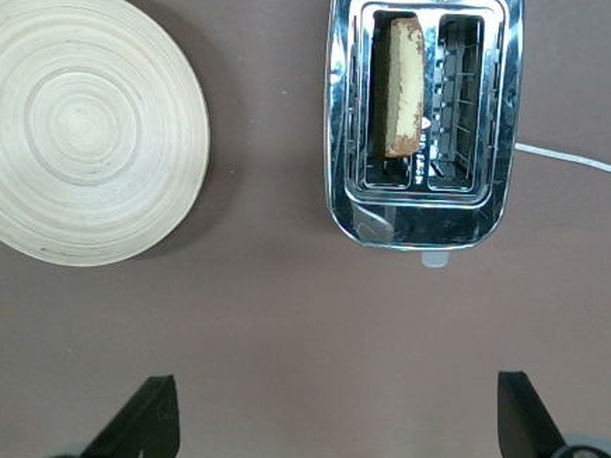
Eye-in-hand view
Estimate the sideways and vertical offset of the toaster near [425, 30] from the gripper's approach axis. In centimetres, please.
5 centimetres right / 15 centimetres up

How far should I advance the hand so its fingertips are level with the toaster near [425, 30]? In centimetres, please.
28 centimetres

